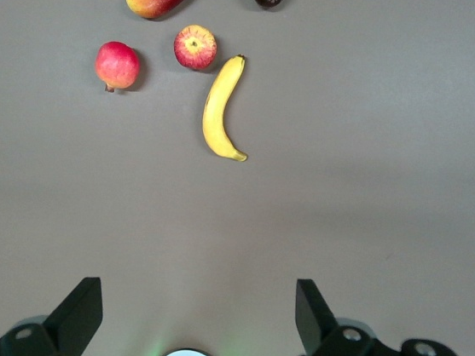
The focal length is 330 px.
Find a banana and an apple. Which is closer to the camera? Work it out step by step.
Banana: pixel (217, 140), depth ≈ 60.7 cm
Apple: pixel (194, 46), depth ≈ 55.1 cm
Depths: 55.1 < 60.7
Closer: apple
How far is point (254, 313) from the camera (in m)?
0.702
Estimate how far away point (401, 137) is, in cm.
61.5
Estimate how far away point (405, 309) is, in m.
0.676
